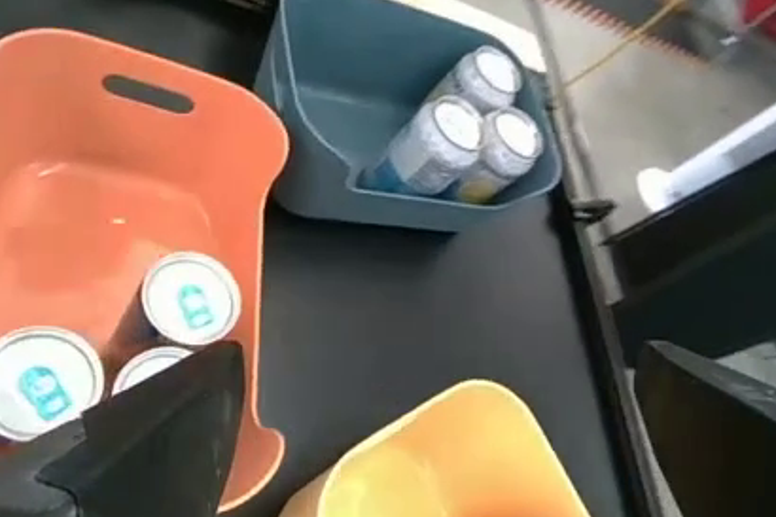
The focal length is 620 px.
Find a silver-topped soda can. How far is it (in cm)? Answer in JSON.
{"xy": [436, 144], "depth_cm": 51.1}
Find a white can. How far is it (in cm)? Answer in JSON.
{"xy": [511, 148], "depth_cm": 54.6}
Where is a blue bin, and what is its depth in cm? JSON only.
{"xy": [360, 53], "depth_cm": 59.9}
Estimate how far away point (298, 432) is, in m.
0.47
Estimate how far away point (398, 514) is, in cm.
46.6
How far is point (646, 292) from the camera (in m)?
1.51
